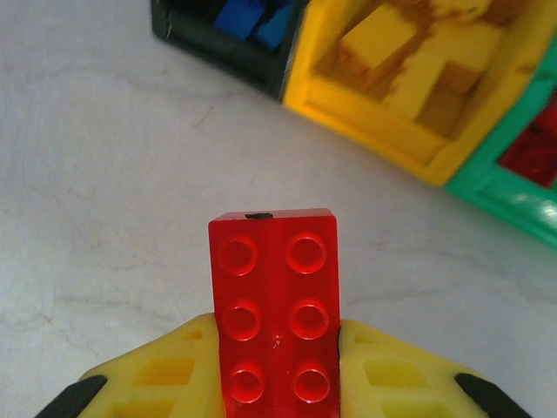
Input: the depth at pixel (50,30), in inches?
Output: about 12.4 in
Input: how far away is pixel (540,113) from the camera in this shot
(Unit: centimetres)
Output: about 21.5 cm
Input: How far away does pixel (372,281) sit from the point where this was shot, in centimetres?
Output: about 24.2 cm
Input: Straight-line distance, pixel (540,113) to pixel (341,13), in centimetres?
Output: about 14.2 cm
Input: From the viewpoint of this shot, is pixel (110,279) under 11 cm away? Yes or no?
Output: no
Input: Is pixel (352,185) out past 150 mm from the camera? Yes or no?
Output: yes
